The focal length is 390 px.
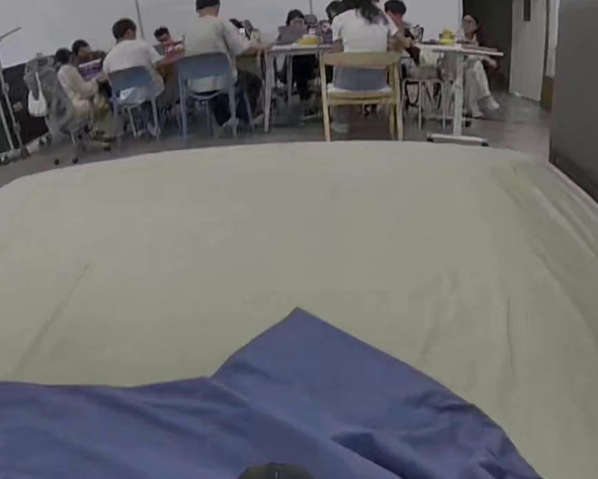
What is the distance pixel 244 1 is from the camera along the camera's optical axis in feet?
16.652

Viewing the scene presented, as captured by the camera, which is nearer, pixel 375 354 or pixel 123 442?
pixel 123 442

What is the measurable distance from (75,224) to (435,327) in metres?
0.797

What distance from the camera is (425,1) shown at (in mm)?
4827

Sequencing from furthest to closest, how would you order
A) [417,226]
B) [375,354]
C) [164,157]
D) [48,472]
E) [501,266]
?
[164,157] → [417,226] → [501,266] → [375,354] → [48,472]

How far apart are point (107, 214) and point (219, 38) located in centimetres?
247.5

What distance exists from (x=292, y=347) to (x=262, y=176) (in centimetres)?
59.4

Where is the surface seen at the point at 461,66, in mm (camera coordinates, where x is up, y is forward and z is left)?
(1322, 2658, -1205)

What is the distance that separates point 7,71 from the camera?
156.55 inches

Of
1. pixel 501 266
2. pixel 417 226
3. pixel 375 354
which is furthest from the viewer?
pixel 417 226

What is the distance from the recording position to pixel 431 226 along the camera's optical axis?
2.247 feet

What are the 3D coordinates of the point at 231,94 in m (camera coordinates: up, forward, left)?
(1.165, 3.000, 0.516)

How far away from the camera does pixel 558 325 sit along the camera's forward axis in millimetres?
442

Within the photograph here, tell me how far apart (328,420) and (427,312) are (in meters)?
0.209

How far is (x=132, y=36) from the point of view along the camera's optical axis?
313.8 cm

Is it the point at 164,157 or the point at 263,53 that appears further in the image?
the point at 263,53

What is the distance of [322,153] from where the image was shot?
43.45 inches

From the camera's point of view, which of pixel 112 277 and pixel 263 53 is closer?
pixel 112 277

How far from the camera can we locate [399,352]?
42.7 centimetres

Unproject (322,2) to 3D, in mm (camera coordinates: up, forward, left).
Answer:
(3360, 5007, -361)

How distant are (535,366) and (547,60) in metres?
6.480

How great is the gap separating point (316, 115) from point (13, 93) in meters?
3.952

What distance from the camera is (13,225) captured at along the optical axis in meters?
0.898
